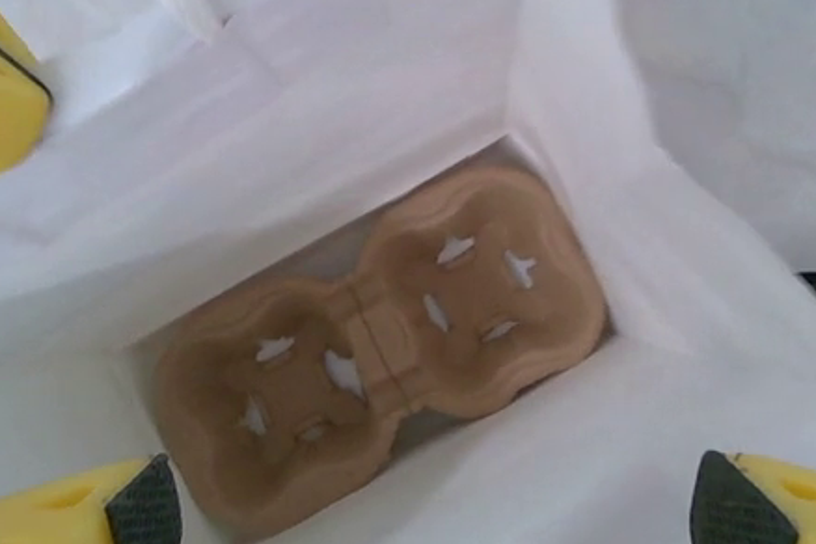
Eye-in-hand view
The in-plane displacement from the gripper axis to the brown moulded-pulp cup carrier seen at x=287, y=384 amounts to 71mm left and 168mm down.
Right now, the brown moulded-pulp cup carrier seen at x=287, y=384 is 292mm from the gripper tips.
